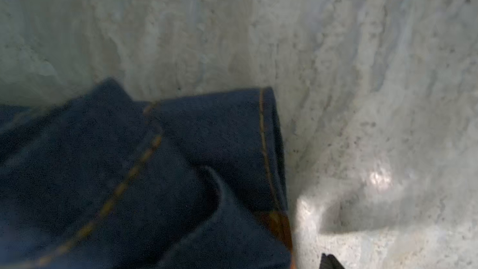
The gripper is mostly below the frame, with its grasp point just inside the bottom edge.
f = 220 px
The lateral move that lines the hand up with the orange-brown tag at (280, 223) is 1.2 centimeters to the right.
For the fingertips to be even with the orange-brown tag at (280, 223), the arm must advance 0.9 centimeters.
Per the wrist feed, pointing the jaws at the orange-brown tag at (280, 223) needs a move up.
